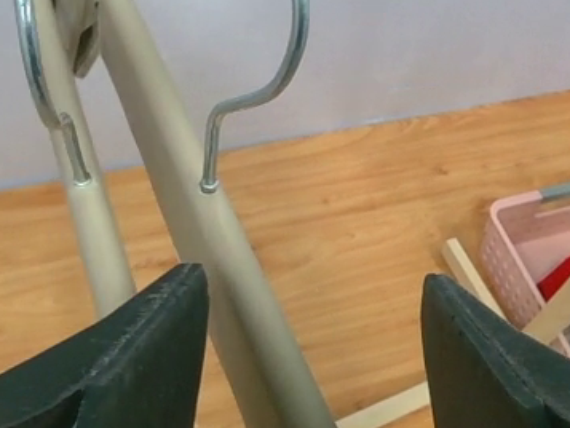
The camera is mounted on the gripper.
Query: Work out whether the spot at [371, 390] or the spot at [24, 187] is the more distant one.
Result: the spot at [24, 187]
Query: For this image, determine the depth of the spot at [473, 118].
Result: around 86.9 cm
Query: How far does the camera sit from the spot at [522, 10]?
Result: around 76.0 cm
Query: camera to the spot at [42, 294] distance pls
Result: around 69.0 cm
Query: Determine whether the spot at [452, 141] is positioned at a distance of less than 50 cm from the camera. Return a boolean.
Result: false
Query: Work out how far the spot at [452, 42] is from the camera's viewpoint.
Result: around 77.0 cm
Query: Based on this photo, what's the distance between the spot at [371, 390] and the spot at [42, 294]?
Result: around 33.5 cm
